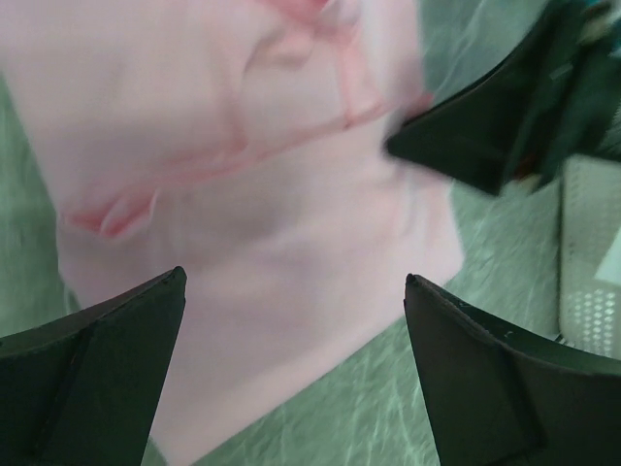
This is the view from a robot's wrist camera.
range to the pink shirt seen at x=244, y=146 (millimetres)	218
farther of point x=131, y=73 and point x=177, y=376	point x=177, y=376
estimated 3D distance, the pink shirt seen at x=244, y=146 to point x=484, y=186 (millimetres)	144
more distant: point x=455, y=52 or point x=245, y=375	point x=455, y=52
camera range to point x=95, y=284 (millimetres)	182
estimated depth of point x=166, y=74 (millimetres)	188
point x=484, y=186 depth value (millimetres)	225
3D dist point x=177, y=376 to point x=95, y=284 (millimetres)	70
